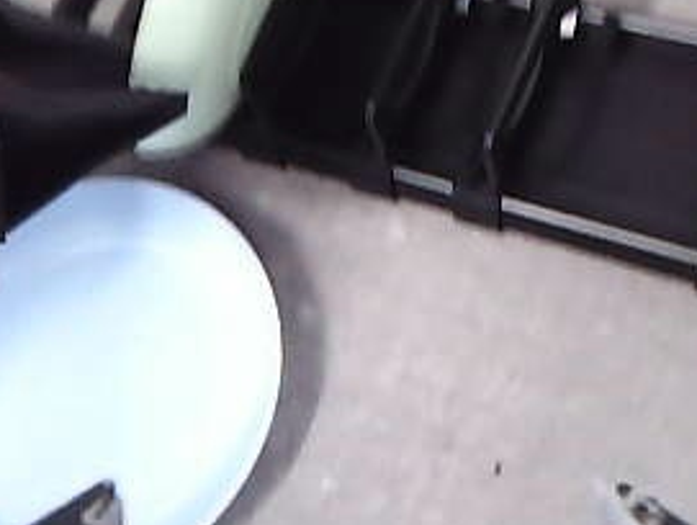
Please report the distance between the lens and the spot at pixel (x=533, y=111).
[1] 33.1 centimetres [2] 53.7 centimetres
[2]
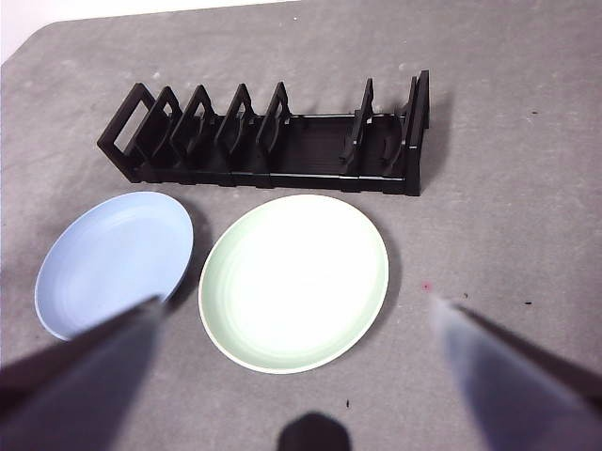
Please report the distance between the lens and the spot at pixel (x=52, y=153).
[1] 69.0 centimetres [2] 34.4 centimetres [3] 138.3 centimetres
[1]
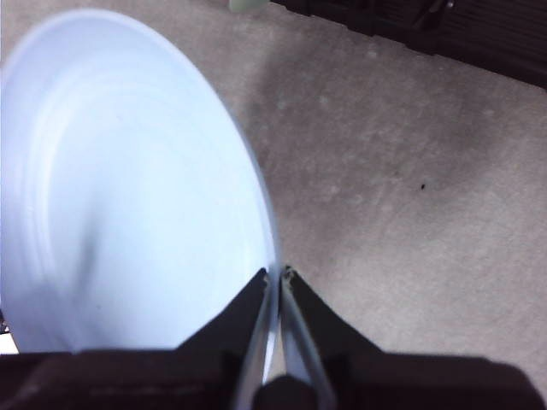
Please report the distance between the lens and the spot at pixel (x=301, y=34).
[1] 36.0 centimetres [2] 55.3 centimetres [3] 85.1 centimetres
[1]
